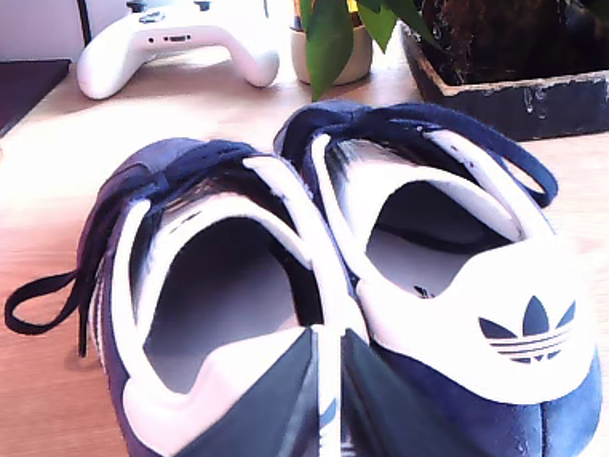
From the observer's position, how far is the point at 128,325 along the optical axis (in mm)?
219

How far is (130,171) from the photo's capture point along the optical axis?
0.924 feet

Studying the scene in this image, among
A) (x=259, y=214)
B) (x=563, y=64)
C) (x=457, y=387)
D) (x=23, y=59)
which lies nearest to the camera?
(x=457, y=387)

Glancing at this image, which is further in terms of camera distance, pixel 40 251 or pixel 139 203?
pixel 40 251

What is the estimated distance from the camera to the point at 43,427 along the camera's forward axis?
29.6cm

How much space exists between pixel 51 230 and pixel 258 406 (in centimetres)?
34.5

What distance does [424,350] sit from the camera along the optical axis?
8.31 inches

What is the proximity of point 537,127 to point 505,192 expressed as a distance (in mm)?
209

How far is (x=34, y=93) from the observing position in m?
0.586

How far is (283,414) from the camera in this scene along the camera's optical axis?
3.85 inches

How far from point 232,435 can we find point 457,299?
5.32 inches

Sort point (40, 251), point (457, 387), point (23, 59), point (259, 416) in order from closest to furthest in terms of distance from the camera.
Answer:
point (259, 416) < point (457, 387) < point (40, 251) < point (23, 59)

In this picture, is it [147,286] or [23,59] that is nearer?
[147,286]

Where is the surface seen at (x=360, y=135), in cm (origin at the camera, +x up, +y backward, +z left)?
(3.8, -29.4, -2.3)

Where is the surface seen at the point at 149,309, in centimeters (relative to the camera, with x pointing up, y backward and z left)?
(-2.5, -23.1, 4.9)

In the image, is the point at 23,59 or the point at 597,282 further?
the point at 23,59

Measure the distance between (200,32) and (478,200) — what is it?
1.216 feet

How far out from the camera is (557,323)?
0.209 meters

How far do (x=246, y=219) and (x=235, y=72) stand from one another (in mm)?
361

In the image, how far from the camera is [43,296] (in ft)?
1.200

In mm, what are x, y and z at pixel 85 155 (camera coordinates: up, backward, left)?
(49, -492, 148)

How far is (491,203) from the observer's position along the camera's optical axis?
25.5 centimetres

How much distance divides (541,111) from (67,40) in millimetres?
423
